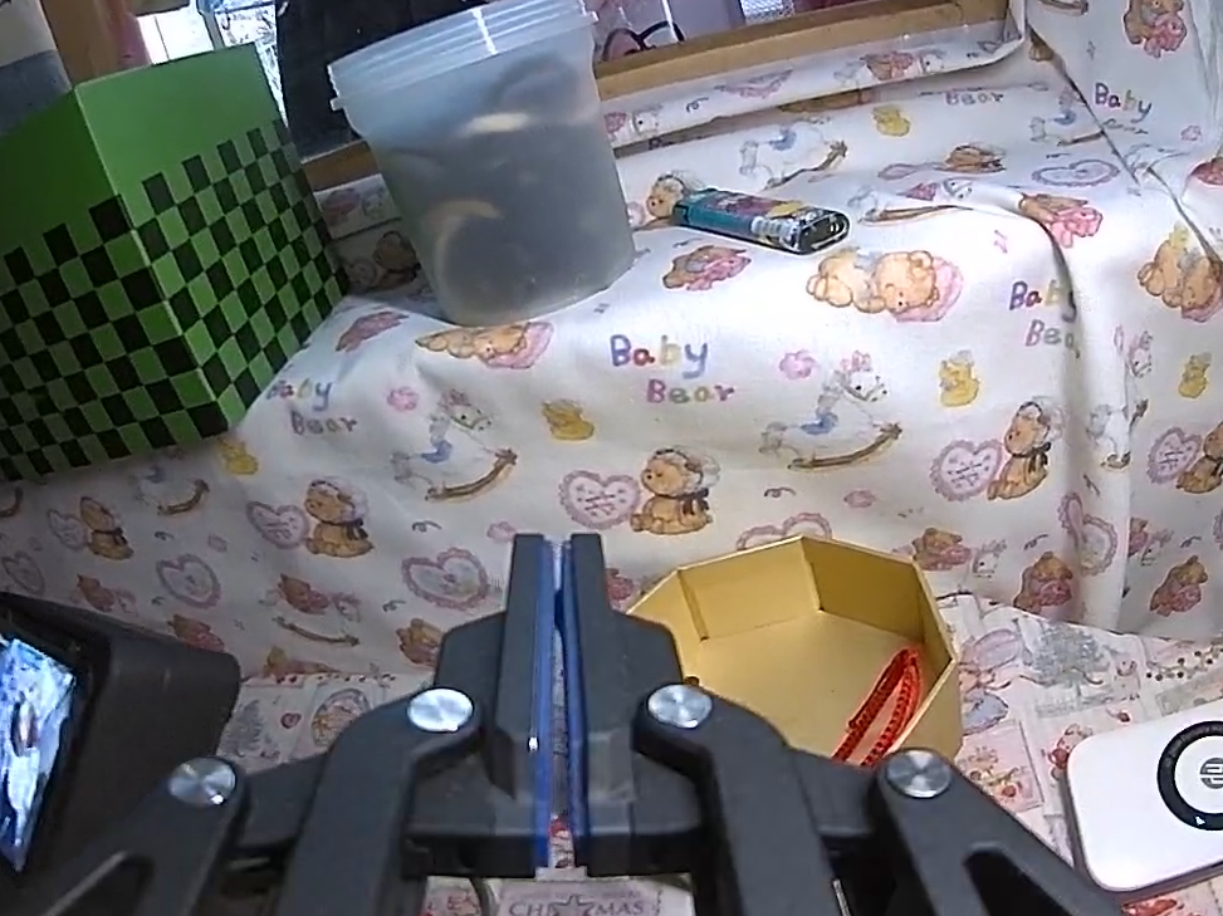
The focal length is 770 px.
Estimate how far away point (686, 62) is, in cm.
35.0
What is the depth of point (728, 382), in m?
0.236
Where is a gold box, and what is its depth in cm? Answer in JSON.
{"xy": [792, 628], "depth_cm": 27.4}
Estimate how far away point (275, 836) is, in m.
0.062
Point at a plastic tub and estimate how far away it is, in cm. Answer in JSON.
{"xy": [478, 112], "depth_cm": 23.4}
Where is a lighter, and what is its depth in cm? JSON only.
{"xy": [792, 226], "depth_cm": 23.8}
